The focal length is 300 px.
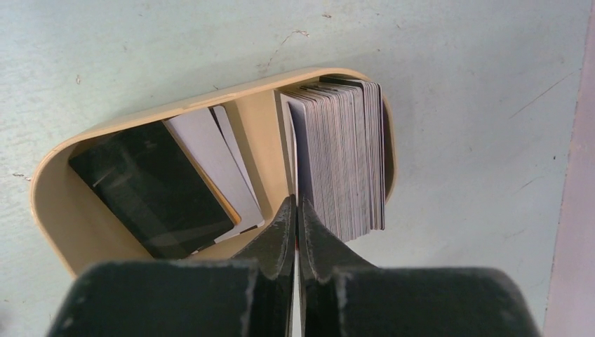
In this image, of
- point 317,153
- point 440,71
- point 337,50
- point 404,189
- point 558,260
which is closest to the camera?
point 317,153

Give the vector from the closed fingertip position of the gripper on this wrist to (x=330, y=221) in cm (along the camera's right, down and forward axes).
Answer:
(1.8, 1.2, 1.4)

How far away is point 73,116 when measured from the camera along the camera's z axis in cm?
16.9

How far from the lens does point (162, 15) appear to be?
0.164m

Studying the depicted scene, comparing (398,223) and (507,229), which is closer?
(398,223)

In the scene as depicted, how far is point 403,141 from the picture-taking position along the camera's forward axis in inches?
9.17

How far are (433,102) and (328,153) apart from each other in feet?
0.409

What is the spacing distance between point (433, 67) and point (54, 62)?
0.774 feet

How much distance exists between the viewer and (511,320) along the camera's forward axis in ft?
0.096

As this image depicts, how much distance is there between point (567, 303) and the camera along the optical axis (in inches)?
13.99

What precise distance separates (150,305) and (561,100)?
0.346 m

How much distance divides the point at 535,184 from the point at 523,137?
0.059 metres

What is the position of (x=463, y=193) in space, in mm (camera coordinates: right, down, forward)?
(146, 22, 269)

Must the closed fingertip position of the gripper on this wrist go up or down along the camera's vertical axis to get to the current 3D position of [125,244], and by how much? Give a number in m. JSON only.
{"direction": "down", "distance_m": 0.030}

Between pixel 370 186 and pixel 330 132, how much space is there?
4.1cm

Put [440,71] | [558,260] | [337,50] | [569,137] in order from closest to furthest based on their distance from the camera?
[337,50] < [440,71] < [569,137] < [558,260]

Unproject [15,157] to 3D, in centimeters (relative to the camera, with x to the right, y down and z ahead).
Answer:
(-16.0, -0.6, 16.8)

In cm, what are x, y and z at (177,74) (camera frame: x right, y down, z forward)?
(-7.2, -5.5, 17.6)

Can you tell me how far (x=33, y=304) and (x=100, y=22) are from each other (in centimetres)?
18.7

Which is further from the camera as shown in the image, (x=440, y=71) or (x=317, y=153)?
(x=440, y=71)

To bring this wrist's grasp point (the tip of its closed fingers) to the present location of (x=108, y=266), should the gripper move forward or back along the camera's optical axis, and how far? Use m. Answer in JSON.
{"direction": "back", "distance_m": 0.117}

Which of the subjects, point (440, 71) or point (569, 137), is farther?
point (569, 137)

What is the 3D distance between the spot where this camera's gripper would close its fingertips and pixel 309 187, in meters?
0.011

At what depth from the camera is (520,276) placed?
1.106 feet

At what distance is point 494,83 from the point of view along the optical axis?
23.8cm

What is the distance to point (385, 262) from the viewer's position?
27.3 cm

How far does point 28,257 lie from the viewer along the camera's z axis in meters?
0.188
